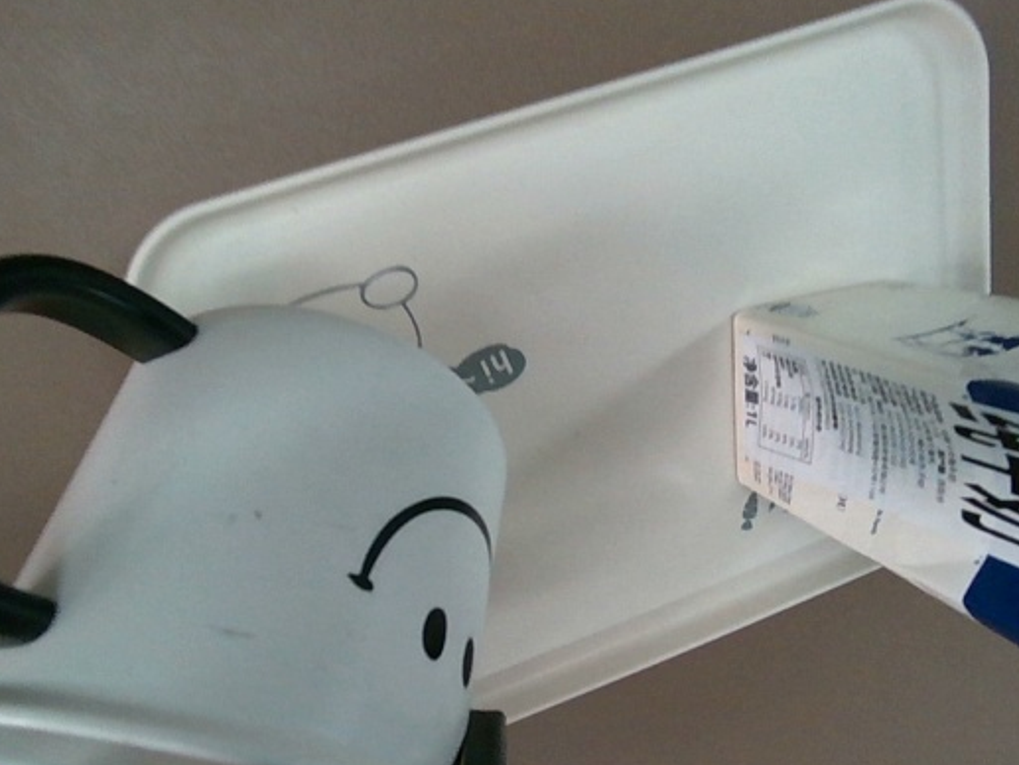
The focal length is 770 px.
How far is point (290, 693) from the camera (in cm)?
10.2
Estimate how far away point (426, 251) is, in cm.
25.0
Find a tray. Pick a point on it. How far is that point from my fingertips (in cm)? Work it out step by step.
Where the fingertips would meet: pixel (449, 756), depth ~ 16.4 cm
Tray: pixel (566, 247), depth ~ 26.2 cm
Ahead = object depth - fingertip depth = 26.2 - 16.4 = 9.8 cm
Right of the fingertips ~ 3.4 cm
Down from the fingertips ~ -13.8 cm
Distance = sqrt(ahead**2 + right**2 + down**2) = sqrt(9.8**2 + 3.4**2 + (-13.8)**2) = 17.3 cm
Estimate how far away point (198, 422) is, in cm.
12.2
